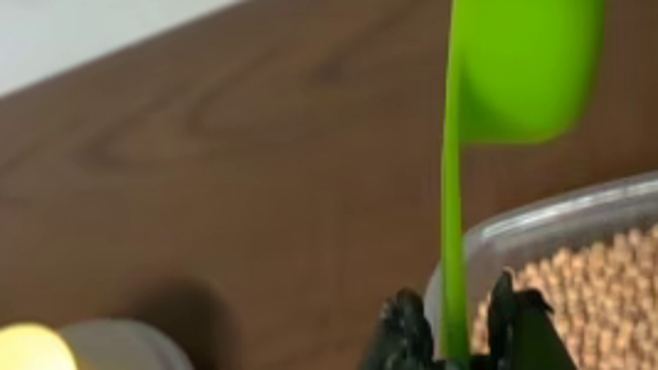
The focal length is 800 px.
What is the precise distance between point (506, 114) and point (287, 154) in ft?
1.330

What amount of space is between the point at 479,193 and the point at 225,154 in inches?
7.69

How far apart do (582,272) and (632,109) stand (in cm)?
12.6

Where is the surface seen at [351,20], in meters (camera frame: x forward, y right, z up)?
(0.554, 0.017, 0.115)

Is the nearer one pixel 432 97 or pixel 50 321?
pixel 432 97

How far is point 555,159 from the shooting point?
0.414 m

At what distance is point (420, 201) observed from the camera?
44.8cm

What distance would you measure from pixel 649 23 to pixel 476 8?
35.4 cm

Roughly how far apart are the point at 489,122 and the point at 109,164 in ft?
1.730

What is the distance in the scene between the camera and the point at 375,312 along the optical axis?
0.428m

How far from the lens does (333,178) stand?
49.0 centimetres

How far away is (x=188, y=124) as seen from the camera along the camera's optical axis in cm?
59.0

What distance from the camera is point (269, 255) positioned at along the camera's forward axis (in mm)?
487

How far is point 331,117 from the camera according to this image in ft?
1.696

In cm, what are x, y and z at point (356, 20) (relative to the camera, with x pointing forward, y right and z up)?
(55.1, 2.0, 11.4)

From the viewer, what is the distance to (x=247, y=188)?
52.4cm

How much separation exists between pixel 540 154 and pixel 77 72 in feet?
1.441

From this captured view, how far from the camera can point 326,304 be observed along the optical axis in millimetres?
449

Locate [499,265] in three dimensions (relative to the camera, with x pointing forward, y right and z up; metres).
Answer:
(0.334, 0.072, -0.033)
